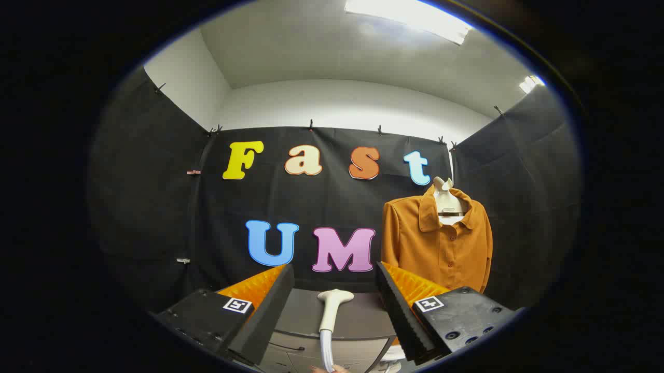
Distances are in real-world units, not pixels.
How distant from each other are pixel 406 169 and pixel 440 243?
80.1cm

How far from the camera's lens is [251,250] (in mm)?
868

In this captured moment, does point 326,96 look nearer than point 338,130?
No

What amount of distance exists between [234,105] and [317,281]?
229.1 cm

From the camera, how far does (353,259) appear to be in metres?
0.88

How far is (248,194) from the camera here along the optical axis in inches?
37.86

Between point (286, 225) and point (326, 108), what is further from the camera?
point (326, 108)

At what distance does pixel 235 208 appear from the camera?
3.040ft

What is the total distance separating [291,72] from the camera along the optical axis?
1.64m

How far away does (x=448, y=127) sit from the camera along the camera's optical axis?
1.62 meters

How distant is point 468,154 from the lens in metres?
1.07

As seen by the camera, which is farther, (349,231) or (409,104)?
(409,104)

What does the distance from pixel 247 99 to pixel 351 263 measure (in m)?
2.29

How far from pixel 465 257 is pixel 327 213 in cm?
74.6

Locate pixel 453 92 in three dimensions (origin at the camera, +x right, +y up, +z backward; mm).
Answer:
(1892, 1851, -1728)

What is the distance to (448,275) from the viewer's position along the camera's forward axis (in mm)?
374

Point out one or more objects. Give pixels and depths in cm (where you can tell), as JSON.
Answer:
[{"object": "white mannequin-style hanger", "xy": [447, 199]}, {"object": "orange button-up shirt", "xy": [438, 243], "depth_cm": 41.3}, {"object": "white garment steamer", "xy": [332, 310], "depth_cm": 33.6}]

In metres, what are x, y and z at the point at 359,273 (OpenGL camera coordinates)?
(0.136, -0.518, -0.857)
